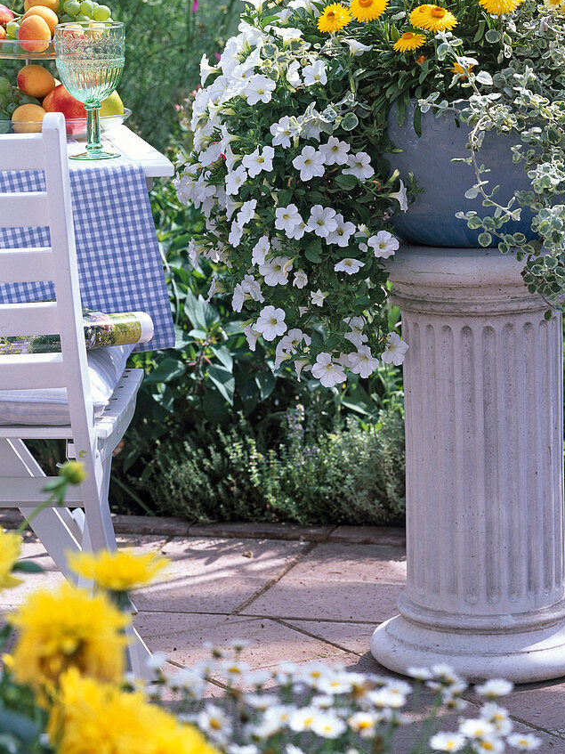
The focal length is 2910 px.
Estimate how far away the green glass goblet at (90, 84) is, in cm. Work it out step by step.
Opposite edges: (90, 22), (99, 160)
True size ≈ 20.8 cm
Size in pixels = √((99 − 90)² + (160 − 22)²) = 138 px
Depth = focal length × true size / size in pixels = 2910 × 20.8 / 138 = 438.6 cm
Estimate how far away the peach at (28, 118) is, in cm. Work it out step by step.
Opposite edges: (11, 117), (43, 117)
True size ≈ 5.0 cm
Size in pixels = 43 − 11 = 32 px
Depth = focal length × true size / size in pixels = 2910 × 5.0 / 32 = 454.7 cm
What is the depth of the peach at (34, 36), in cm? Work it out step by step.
Opposite edges: (35, 14), (35, 52)
True size ≈ 5.9 cm
Size in pixels = 52 − 14 = 38 px
Depth = focal length × true size / size in pixels = 2910 × 5.9 / 38 = 451.8 cm
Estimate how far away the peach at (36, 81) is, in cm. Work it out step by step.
Opposite edges: (16, 81), (55, 81)
True size ≈ 6.0 cm
Size in pixels = 55 − 16 = 39 px
Depth = focal length × true size / size in pixels = 2910 × 6.0 / 39 = 447.7 cm
